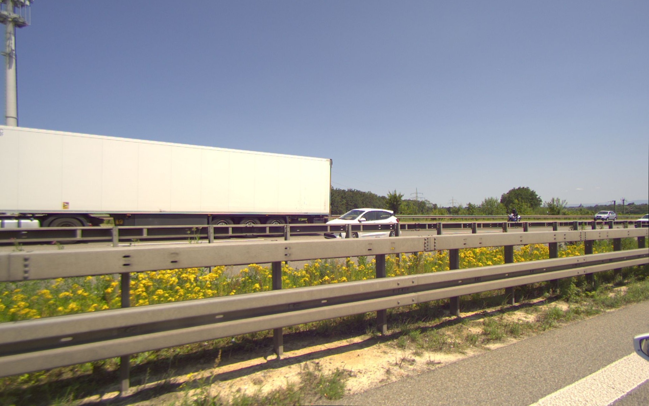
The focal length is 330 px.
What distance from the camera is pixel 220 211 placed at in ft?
49.6

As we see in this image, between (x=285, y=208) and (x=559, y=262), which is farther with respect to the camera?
(x=285, y=208)

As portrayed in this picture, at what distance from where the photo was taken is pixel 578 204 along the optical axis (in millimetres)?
67219

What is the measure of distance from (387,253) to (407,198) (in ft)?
136

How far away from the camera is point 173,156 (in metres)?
14.1

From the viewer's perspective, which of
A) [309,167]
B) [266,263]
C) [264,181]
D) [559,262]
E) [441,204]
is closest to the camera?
[266,263]

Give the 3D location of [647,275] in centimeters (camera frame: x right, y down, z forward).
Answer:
(688, 145, 715)

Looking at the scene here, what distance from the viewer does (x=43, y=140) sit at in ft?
39.9

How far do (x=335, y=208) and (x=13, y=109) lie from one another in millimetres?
57359

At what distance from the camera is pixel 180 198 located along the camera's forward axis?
14233mm

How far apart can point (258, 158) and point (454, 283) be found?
1305cm

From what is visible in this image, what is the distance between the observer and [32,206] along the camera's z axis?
11.9m

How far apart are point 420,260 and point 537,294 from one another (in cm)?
203

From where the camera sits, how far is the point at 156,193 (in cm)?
1381

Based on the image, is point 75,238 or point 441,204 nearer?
point 75,238

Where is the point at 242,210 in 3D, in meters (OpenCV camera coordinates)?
(-3.96, 0.25, 15.66)

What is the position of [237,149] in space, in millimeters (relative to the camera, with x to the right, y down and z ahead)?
(-4164, -2507, 15429)

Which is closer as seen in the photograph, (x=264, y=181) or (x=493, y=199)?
(x=264, y=181)

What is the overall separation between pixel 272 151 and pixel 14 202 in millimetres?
9810

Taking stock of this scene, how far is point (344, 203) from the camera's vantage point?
18512 mm

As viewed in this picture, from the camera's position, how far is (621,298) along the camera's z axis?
219 inches

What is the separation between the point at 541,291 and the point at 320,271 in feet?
12.7

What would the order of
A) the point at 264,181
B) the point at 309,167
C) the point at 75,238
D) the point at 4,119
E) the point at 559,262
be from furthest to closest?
the point at 4,119
the point at 309,167
the point at 264,181
the point at 559,262
the point at 75,238
